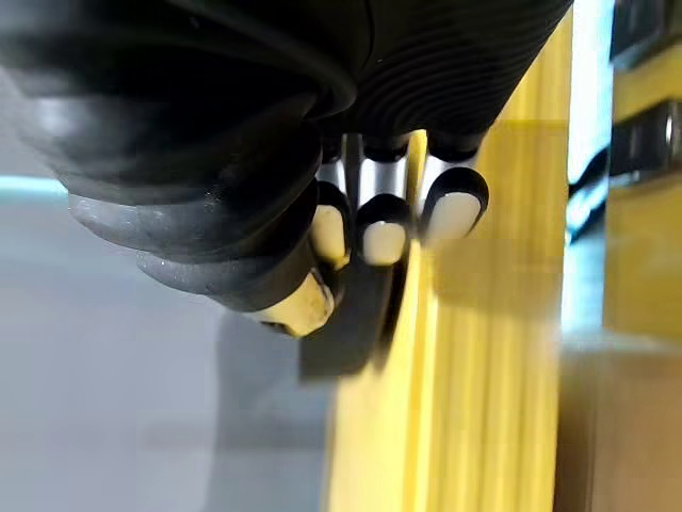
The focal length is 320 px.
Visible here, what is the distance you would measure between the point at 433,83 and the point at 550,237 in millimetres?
88

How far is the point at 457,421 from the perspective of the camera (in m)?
0.108

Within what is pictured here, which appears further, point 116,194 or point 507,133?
point 507,133

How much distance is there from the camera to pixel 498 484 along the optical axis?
112 mm

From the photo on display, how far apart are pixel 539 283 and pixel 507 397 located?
0.043m

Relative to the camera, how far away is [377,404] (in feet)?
0.510

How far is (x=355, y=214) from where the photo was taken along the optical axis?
132mm

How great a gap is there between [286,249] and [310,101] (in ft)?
0.109

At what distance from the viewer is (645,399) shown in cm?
18.8

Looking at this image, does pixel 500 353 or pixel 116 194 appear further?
pixel 500 353

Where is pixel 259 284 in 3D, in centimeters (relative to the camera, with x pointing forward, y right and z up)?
(8.1, -1.8, -0.4)

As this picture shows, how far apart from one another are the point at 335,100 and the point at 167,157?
0.038 meters

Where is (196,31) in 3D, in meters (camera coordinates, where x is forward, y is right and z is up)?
(0.042, -0.018, 0.031)

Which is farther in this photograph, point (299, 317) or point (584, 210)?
point (584, 210)

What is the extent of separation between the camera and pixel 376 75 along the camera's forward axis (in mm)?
73

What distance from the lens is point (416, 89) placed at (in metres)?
0.078

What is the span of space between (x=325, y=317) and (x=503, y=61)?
10.2 cm

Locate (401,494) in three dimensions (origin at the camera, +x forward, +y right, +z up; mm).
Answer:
(122, 26, -87)

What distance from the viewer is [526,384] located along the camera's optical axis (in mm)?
113

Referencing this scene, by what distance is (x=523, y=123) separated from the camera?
0.151 m

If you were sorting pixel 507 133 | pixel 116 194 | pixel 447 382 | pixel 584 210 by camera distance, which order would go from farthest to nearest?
1. pixel 584 210
2. pixel 507 133
3. pixel 447 382
4. pixel 116 194

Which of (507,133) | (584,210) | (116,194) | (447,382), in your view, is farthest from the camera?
(584,210)

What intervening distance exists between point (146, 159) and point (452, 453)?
12.0cm
